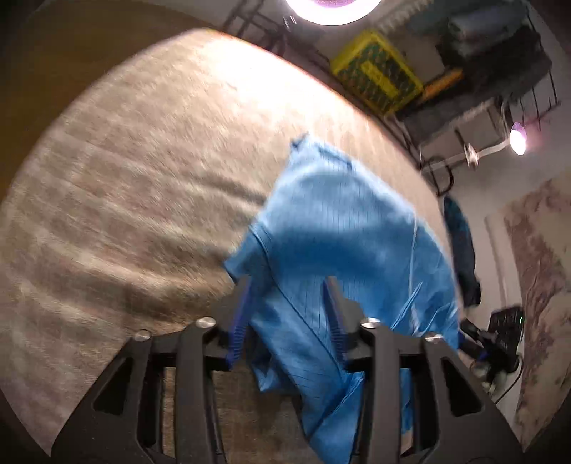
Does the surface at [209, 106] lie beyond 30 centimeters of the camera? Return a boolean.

False

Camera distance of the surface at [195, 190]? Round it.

About 15 centimeters

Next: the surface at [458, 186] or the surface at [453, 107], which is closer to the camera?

The surface at [453, 107]

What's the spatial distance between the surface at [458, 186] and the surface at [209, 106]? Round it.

About 186 centimeters

